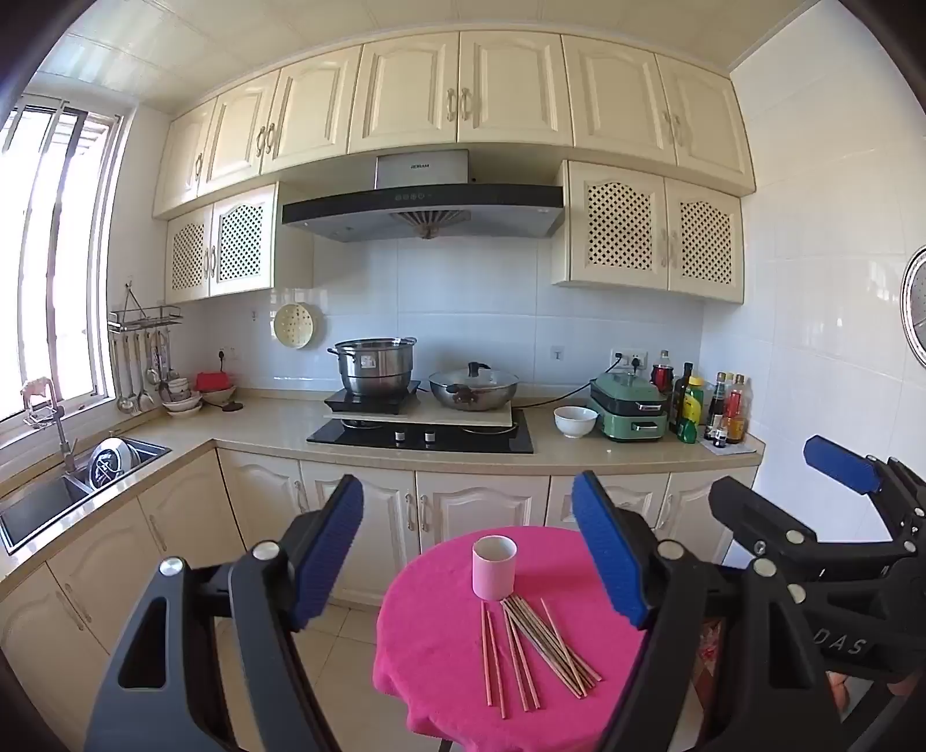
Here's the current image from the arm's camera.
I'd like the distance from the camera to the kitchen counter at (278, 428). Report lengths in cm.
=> approx. 124.7 centimetres
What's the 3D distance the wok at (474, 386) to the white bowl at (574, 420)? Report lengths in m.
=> approx. 0.357 metres
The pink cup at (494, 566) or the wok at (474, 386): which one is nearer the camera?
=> the pink cup
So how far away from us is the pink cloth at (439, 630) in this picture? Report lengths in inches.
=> approx. 20.5 inches
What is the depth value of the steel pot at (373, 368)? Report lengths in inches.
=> approx. 47.0 inches
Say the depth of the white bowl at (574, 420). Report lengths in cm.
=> approx. 115.4 centimetres
